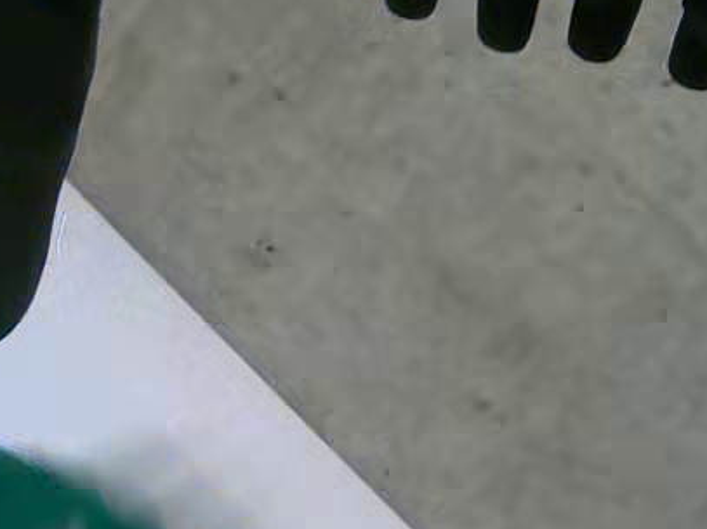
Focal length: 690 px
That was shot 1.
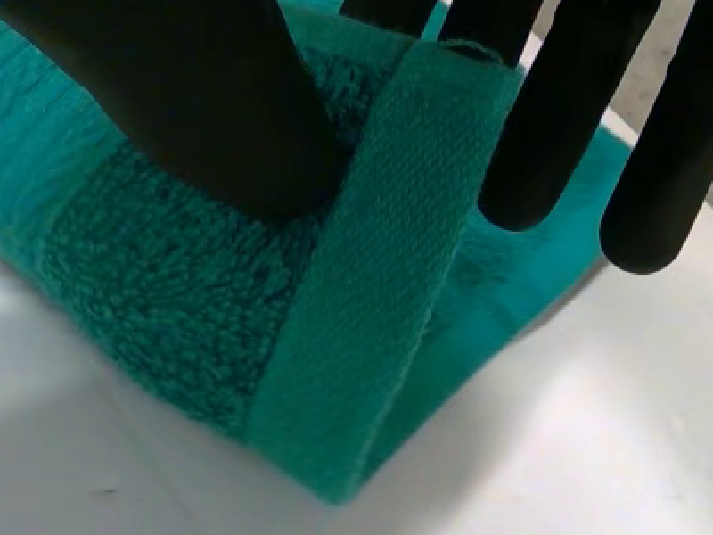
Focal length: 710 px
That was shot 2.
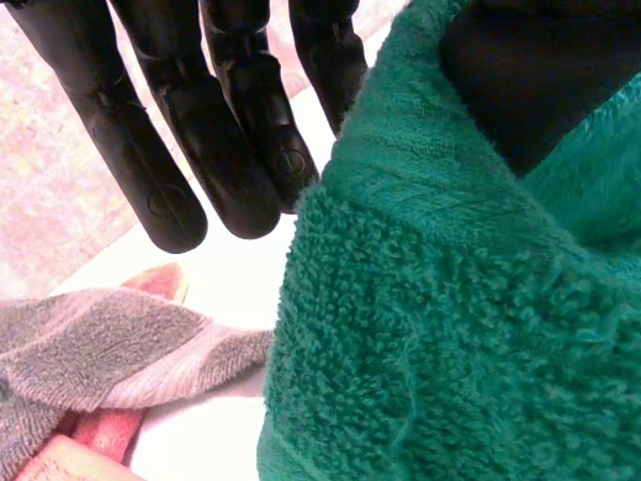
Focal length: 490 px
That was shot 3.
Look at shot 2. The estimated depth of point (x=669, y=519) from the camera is 20.2 centimeters.
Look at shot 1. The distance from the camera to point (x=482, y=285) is 51.7 centimeters.
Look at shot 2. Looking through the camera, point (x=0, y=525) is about 11.2 centimeters away.
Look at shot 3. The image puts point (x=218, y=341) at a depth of 28.1 centimeters.
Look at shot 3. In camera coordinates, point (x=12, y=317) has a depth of 34.9 centimeters.
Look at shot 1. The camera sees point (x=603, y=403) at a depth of 50.5 centimeters.
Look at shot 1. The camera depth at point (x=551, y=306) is 50.8 centimeters.
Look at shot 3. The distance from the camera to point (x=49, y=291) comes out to 64.0 centimeters.
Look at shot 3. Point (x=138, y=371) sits 27.8 centimeters from the camera.
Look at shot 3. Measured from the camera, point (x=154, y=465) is 26.3 centimeters away.
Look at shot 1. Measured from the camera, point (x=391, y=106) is 52.1 centimeters away.
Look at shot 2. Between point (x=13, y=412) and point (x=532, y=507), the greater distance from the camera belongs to point (x=532, y=507).
